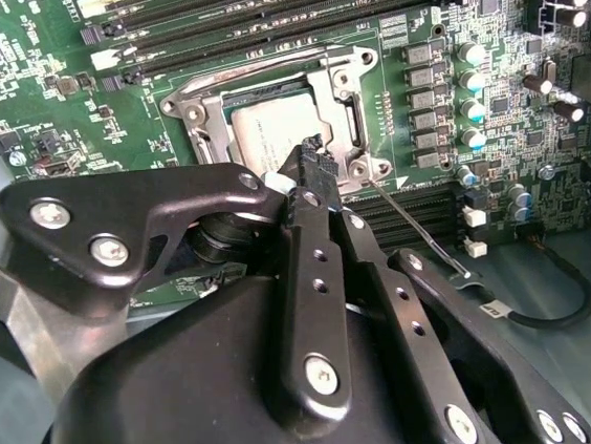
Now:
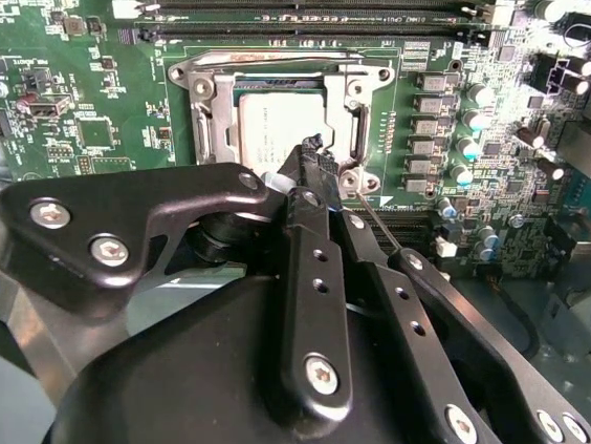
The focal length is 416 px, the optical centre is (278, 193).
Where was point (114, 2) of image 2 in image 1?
[93, 56]
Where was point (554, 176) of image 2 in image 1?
[574, 118]
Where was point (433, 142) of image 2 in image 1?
[434, 112]
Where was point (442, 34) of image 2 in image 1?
[415, 3]
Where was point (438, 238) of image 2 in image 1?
[465, 208]
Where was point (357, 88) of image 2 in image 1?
[343, 78]
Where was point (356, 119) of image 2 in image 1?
[350, 108]
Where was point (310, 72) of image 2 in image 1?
[293, 74]
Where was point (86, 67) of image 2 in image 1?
[87, 120]
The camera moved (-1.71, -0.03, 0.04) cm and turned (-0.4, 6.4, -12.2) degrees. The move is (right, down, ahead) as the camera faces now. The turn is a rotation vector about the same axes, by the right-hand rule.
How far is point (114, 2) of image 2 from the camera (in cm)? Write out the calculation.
In image 1: (93, 56)
Lens distortion: small
Without the rotation = (93, 56) rotated by (0.4, -6.4, 12.2) degrees = (70, 2)
Disparity in x = 70 − 114 = -44 px
Pixels from centre = 70 − 278 = -208 px
Depth = (focal length × move right − pixels from centre × move ahead) ÷ disparity = (416 × (-1.71) − (-208) × 0.04) ÷ (-44) = (-711.36 − (-8.32)) ÷ (-44) = -703.04 ÷ (-44) = 16.0 cm
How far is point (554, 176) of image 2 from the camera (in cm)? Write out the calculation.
In image 1: (574, 118)
Lens distortion: small
Without the rotation = (574, 118) rotated by (0.4, -6.4, 12.2) degrees = (518, 175)
Disparity in x = 518 − 554 = -36 px
Pixels from centre = 518 − 278 = 240 px
Depth = (focal length × move right − pixels from centre × move ahead) ÷ disparity = (416 × (-1.71) − 240 × 0.04) ÷ (-36) = (-711.36 − 9.6) ÷ (-36) = -720.96 ÷ (-36) = 20.0 cm
